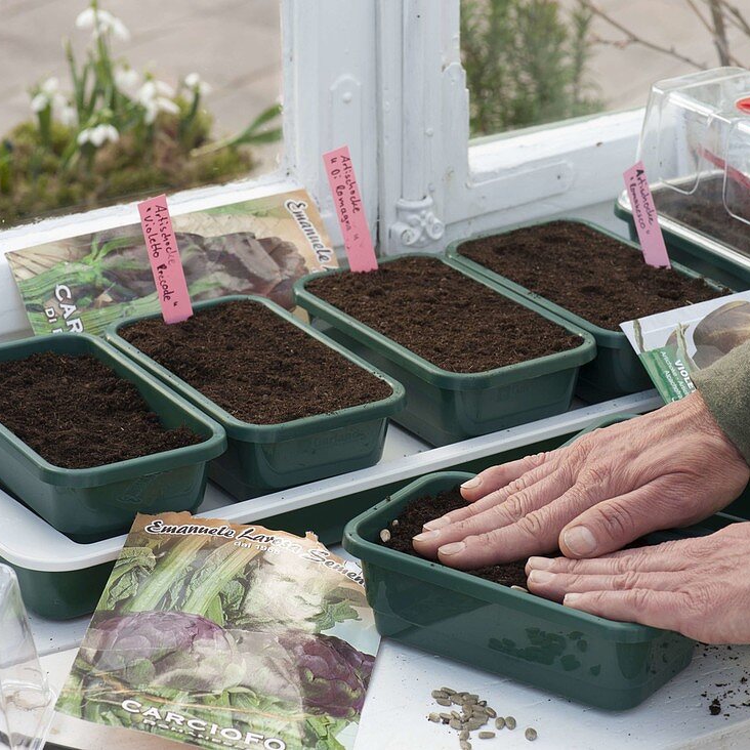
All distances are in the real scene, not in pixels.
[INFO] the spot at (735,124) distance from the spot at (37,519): 2 feet
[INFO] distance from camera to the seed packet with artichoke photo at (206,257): 4 feet
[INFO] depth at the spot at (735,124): 4 feet
